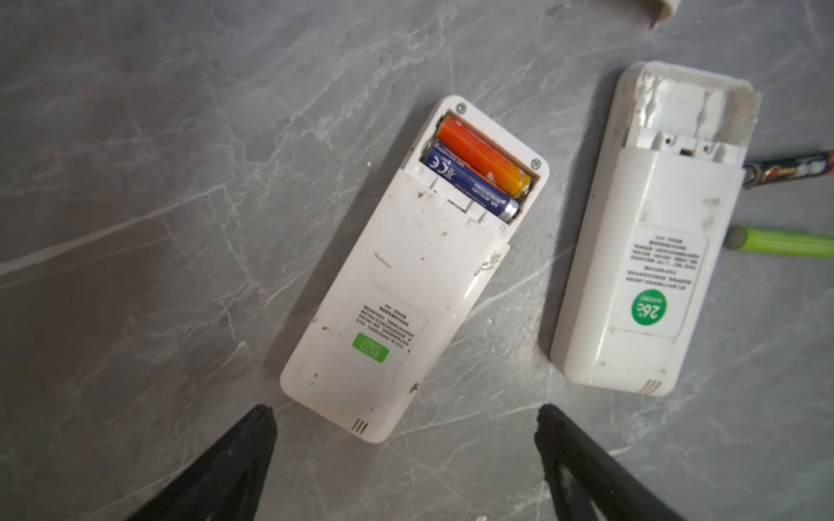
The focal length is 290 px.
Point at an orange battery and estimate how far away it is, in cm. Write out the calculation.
Location: (491, 163)
Endpoints: (440, 124), (527, 192)
Size in pixels = √((527 - 440)² + (192 - 124)²) = 110 px
True size ≈ 4.3 cm
Distance from the camera = focal length · true size / size in pixels = 290 · 4.3 / 110 = 11.3 cm
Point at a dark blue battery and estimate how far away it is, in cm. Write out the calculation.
Location: (441, 159)
Endpoints: (428, 150), (514, 216)
Size in pixels = √((514 - 428)² + (216 - 150)²) = 108 px
True size ≈ 4.3 cm
Distance from the camera = focal length · true size / size in pixels = 290 · 4.3 / 108 = 11.5 cm
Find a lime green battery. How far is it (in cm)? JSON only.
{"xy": [748, 239], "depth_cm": 12.9}
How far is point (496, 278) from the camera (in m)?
0.14
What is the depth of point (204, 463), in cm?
6.8
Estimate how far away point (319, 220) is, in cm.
13.3
